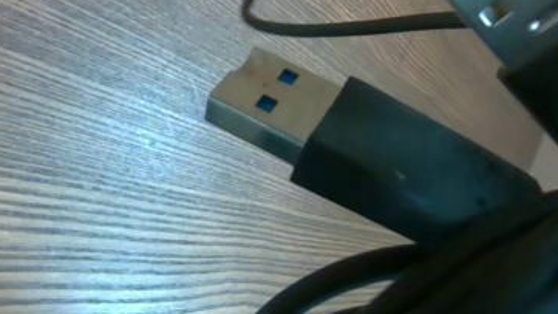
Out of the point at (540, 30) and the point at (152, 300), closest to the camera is the point at (540, 30).
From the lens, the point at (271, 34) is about eleven inches away.
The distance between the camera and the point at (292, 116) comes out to five inches.
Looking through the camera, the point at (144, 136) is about nine inches away.
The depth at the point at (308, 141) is four inches.
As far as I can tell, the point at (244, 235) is twelve inches from the camera.
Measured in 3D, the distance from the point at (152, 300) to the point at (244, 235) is three inches.
